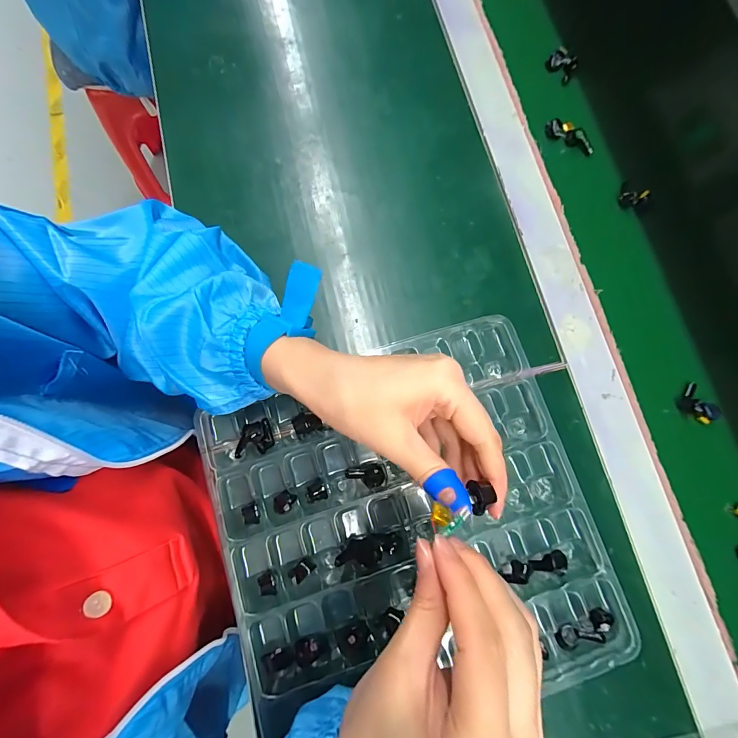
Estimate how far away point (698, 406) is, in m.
0.309
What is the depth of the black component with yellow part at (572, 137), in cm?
37.0
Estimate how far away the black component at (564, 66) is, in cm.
38.7
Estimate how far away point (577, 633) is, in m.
0.255
